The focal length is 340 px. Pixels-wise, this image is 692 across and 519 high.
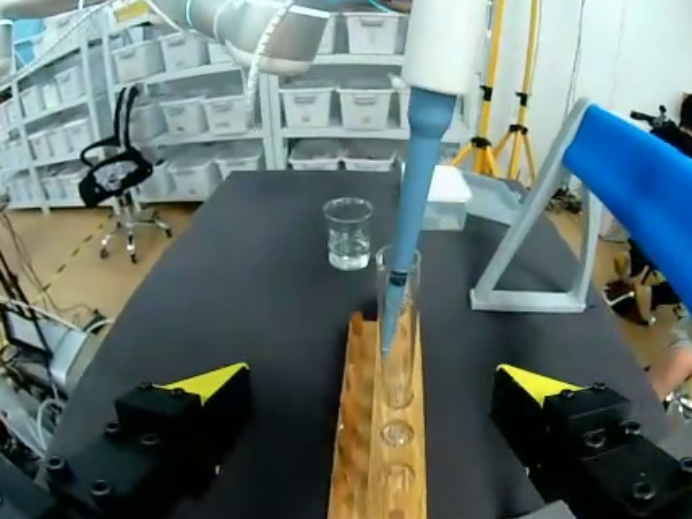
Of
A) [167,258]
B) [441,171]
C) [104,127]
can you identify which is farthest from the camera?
[104,127]

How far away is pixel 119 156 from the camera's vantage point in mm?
1458

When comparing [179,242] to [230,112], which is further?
[230,112]

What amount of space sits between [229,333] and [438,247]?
0.327m

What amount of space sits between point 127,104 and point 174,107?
35.0 cm

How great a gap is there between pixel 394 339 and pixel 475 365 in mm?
202

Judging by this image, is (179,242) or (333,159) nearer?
(179,242)

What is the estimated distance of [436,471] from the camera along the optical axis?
24.6cm

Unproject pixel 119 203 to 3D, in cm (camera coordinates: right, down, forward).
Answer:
(-177.1, -41.2, 220.8)

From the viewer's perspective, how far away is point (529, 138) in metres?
2.136

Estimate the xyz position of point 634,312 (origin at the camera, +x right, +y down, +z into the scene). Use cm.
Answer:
(147.3, 29.0, 128.3)

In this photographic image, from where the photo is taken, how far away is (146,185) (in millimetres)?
2112

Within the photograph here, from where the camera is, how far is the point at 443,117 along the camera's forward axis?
10.9cm

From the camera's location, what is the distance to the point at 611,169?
197mm

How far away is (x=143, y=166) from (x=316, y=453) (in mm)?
1901

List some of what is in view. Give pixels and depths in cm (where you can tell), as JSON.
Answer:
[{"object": "clear test tube", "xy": [397, 333]}, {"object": "rack", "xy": [381, 440], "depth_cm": 19.8}]

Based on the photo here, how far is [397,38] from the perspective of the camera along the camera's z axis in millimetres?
1607

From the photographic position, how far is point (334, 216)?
460 mm
